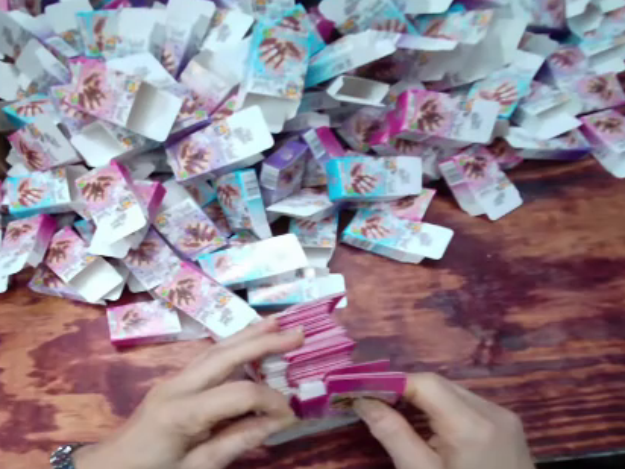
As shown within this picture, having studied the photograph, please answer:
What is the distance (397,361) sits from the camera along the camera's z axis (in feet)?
1.26

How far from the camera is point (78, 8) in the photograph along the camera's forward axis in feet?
1.47

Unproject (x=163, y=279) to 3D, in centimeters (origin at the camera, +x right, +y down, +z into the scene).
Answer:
(-12.1, 4.7, 37.4)

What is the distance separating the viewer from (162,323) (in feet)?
1.19

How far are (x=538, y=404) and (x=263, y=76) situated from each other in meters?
0.38

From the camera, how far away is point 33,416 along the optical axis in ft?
1.03

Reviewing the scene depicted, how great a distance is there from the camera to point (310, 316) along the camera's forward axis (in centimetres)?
28.6

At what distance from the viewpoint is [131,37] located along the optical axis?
1.294 ft

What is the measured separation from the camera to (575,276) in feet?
1.50

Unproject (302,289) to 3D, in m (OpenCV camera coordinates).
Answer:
(-0.008, 0.062, 0.400)

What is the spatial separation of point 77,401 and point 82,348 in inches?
2.36

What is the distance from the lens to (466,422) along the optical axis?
9.69 inches

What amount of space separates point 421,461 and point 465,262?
0.25 m

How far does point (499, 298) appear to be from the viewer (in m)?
0.43

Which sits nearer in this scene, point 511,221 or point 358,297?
point 358,297

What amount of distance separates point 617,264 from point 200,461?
412 mm

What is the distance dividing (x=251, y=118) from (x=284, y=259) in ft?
0.45

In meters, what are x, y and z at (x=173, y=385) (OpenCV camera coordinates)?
(-0.074, 0.108, 0.234)

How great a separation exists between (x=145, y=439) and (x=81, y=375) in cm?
17.0
